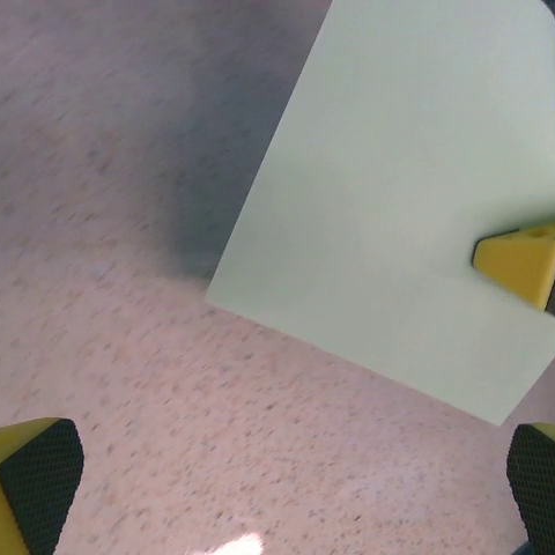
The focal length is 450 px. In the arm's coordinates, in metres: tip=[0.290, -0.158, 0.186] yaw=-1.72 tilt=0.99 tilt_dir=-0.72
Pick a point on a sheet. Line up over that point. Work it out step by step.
Sheet: pixel (402, 197)
Where the gripper would land: (73, 426)
Gap right in the picture ≈ 0.097 m
Gap up in the picture ≈ 0.105 m
Picture right, in the arm's axes = (cos(yaw), sin(yaw)) = (cos(-1.72), sin(-1.72)) = (-0.149, -0.989)
Picture up, in the arm's axes = (-sin(yaw), cos(yaw)) = (0.989, -0.149)
Move = gap right · picture right + gap up · picture up = 0.097 · (-0.149, -0.989) + 0.105 · (0.989, -0.149) = (0.089, -0.112) m
Target = tip + move = (0.290, -0.158) + (0.089, -0.112) = (0.379, -0.270) m
Distance to move = √(0.089² + (-0.112)²) = 0.143 m
Lined up to begin with (within 0.02 m)? 0.143 ≥ 0.02, so no
